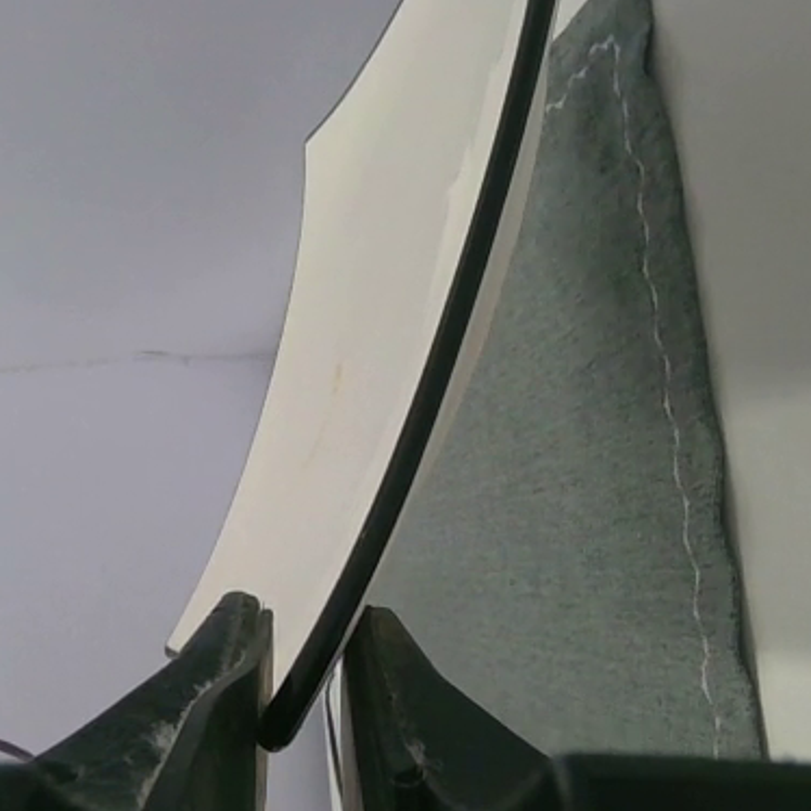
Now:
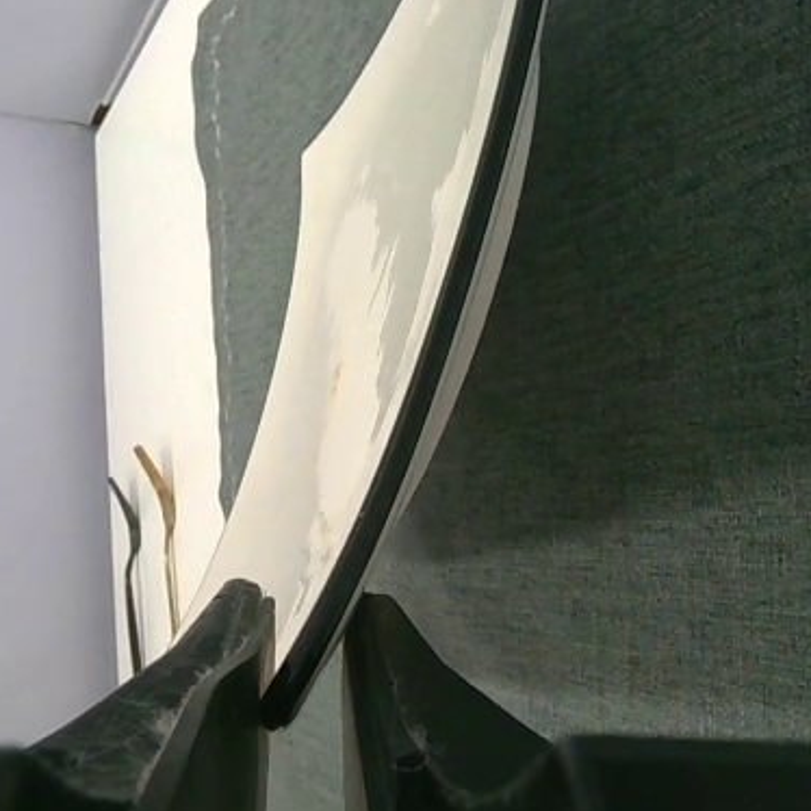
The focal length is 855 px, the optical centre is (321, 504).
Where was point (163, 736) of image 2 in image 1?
on the gripper
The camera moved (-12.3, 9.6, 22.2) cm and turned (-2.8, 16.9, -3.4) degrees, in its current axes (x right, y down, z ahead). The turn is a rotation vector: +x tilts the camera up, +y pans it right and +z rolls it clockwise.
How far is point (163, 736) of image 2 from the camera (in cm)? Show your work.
In image 1: it moves with the camera, so can't triangulate
Depth ≈ 8.2 cm
